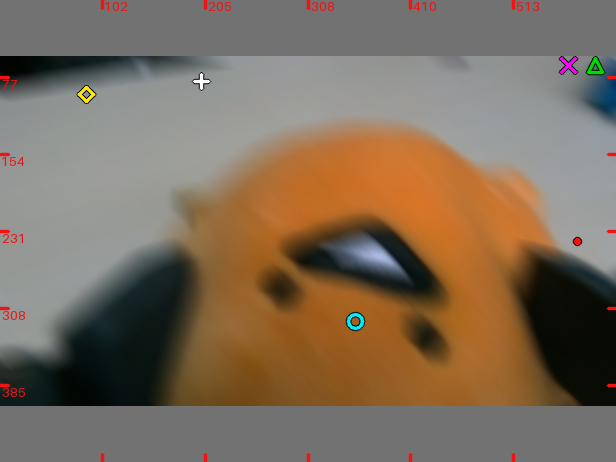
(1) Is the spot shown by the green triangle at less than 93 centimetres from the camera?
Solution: yep
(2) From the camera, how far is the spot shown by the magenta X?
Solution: The depth is 45.4 centimetres.
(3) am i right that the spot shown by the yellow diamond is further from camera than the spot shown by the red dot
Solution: yep
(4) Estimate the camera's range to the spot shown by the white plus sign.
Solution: I'd say 36.2 centimetres.
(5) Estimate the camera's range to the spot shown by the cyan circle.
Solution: About 7.6 centimetres.
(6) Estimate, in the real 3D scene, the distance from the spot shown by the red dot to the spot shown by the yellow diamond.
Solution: Estimated: 38.9 centimetres.
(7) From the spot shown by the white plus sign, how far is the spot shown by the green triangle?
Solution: Around 46.3 centimetres.
